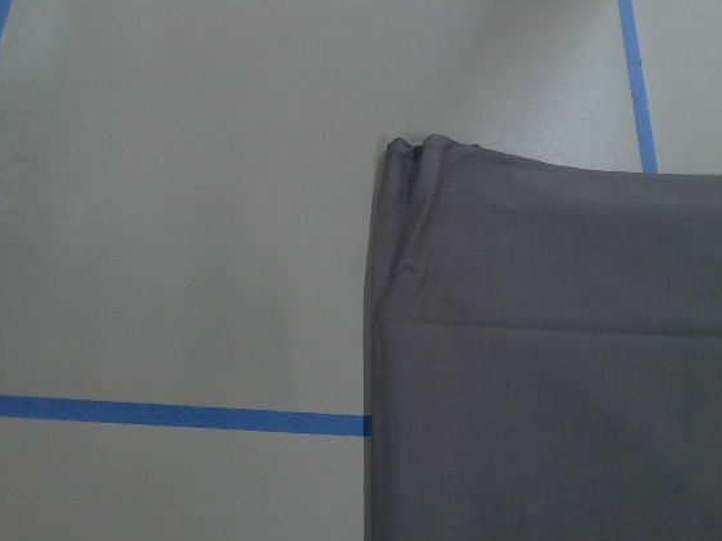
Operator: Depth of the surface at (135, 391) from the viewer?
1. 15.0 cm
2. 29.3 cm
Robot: 2.
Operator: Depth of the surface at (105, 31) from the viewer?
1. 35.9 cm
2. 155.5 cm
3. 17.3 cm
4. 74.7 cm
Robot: 1.
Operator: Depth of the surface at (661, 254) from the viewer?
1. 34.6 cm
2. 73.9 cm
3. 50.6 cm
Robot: 1.
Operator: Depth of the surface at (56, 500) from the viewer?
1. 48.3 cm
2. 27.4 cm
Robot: 2.
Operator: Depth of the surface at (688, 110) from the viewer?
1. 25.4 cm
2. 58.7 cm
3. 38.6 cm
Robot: 3.
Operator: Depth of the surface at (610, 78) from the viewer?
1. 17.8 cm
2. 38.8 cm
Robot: 2.
